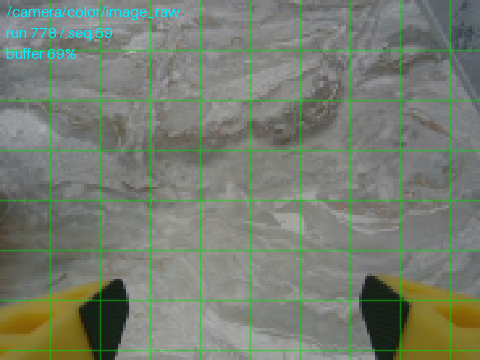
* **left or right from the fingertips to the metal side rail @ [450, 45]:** right
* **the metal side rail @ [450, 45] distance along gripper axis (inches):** 12
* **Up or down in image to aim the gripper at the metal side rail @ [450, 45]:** up
